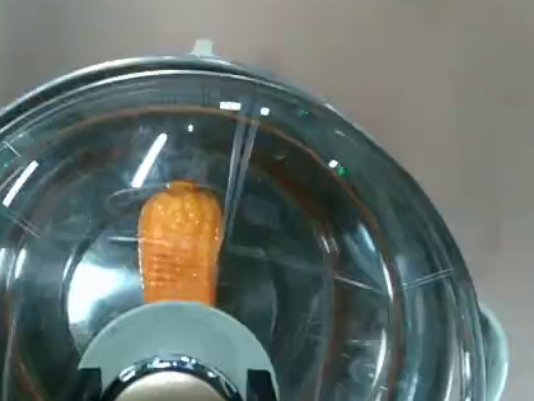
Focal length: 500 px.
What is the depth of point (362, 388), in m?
0.211
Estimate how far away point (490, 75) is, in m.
0.347
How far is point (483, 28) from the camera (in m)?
0.346
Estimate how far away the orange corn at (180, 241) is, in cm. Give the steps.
Physical size ≈ 4.0 cm
Edges: (138, 240), (221, 242)
Size in pixels = √((221 - 138)² + (242 - 240)²) = 83 px
Depth = focal length × physical size / size in pixels = 500 × 4.0 / 83 = 24.1 cm
